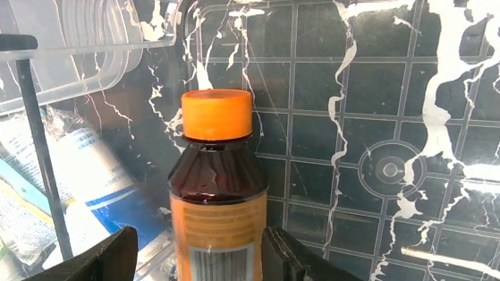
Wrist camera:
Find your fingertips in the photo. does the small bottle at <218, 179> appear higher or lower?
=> higher
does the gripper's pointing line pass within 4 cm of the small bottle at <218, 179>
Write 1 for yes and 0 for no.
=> 1
